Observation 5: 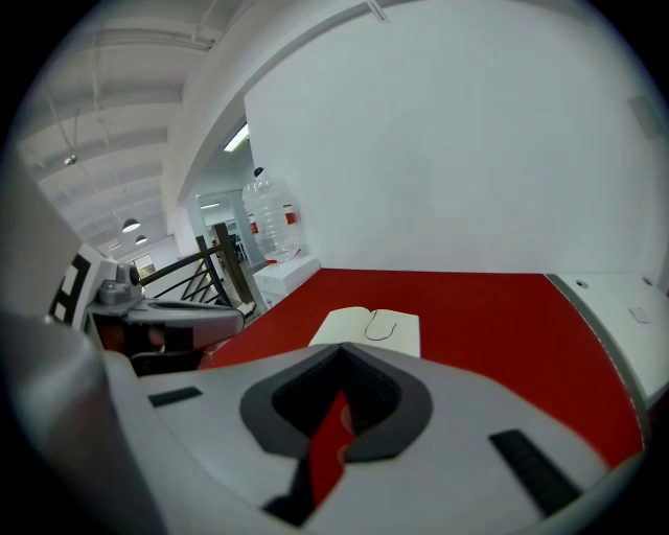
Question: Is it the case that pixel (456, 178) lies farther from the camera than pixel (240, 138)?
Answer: no

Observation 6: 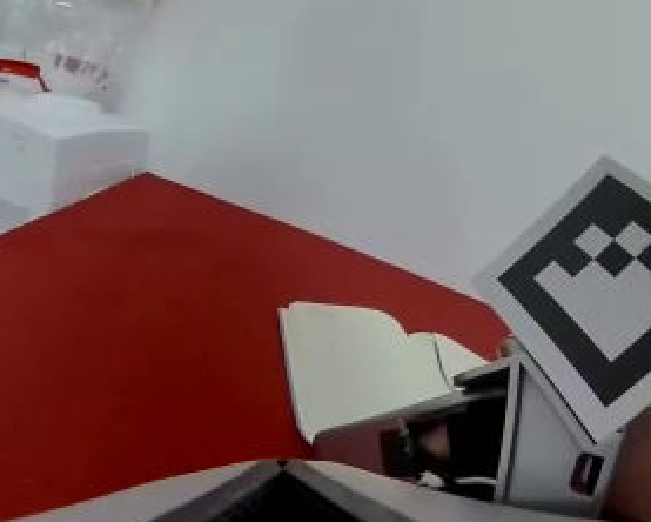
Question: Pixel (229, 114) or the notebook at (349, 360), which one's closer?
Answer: the notebook at (349, 360)

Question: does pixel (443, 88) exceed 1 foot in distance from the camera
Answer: yes

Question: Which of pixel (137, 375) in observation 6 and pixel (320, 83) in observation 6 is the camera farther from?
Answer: pixel (320, 83) in observation 6

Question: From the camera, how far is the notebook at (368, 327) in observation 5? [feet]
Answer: 1.4 feet

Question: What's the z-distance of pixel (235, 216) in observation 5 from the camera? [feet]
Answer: 13.4 feet

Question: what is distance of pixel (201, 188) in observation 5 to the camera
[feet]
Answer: 10.2 feet

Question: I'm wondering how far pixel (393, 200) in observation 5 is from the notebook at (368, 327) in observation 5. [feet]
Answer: 1.7 feet

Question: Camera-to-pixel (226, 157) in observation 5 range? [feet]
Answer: 10.6 feet

